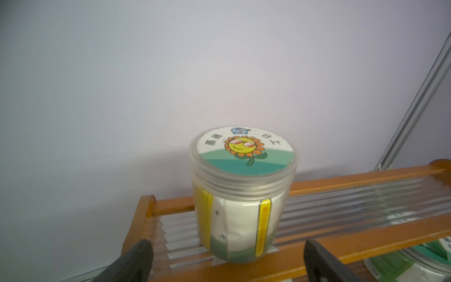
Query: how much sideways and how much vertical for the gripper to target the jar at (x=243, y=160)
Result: 0.012m to the right, 0.035m up.
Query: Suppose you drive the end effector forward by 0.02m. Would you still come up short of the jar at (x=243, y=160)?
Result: Yes.
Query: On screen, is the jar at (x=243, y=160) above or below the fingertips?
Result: Above.
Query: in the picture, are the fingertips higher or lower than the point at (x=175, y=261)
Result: Higher.
